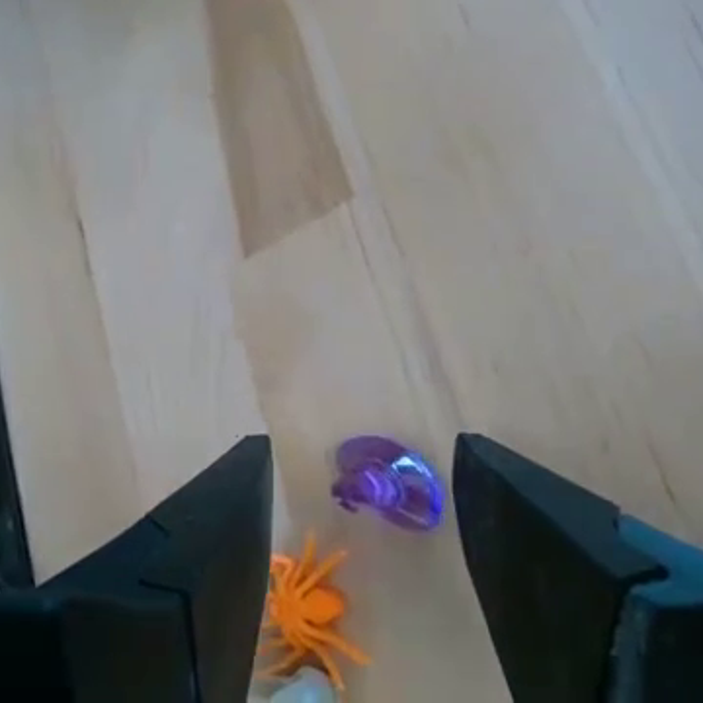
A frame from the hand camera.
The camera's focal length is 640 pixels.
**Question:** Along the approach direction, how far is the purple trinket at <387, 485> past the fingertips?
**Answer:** approx. 0.5 in

